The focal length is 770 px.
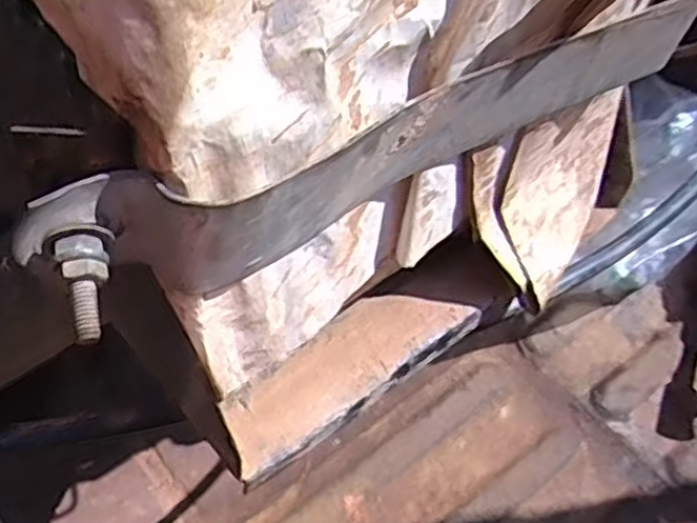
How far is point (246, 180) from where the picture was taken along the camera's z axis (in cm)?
16.7

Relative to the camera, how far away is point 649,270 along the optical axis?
741mm

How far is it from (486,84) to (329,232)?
54 millimetres

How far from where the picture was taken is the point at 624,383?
700 mm

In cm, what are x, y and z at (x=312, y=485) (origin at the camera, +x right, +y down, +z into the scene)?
(-2.9, 17.5, 60.4)

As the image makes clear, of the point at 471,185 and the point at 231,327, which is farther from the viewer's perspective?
the point at 471,185

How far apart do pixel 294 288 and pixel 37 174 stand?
0.074m

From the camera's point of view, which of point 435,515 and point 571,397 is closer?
point 435,515

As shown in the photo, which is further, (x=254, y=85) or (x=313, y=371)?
(x=313, y=371)

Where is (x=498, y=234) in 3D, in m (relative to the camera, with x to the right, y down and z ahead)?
(0.051, -0.009, 0.272)

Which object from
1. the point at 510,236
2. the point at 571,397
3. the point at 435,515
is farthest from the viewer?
the point at 571,397

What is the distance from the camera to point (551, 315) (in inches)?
29.19

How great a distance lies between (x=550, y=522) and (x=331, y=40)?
54.3cm

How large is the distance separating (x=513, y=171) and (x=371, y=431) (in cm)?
41.8

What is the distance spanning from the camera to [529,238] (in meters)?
0.280

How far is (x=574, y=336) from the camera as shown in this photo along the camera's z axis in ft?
2.382

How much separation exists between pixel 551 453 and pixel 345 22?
56.0 cm

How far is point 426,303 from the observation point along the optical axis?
283 millimetres

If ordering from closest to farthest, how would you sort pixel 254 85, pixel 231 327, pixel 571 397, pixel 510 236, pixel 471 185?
pixel 254 85
pixel 231 327
pixel 471 185
pixel 510 236
pixel 571 397

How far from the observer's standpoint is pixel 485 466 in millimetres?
639

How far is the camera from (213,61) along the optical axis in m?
0.147

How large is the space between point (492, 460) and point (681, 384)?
0.189m

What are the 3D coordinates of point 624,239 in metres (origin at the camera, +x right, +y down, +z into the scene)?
(0.118, -0.010, 0.350)
